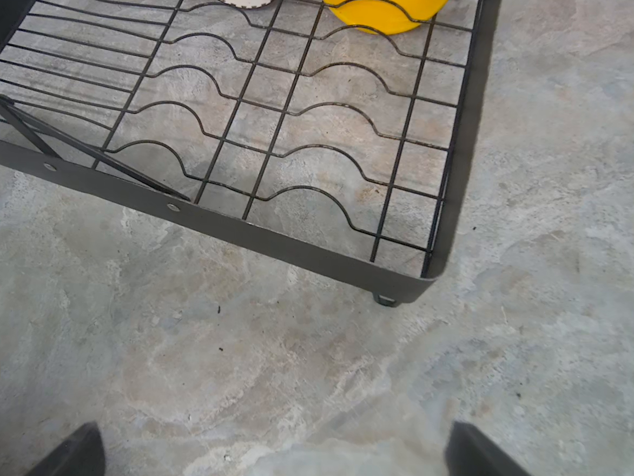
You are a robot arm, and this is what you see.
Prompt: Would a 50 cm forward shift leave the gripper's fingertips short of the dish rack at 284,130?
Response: No

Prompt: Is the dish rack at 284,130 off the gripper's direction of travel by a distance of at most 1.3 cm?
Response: No

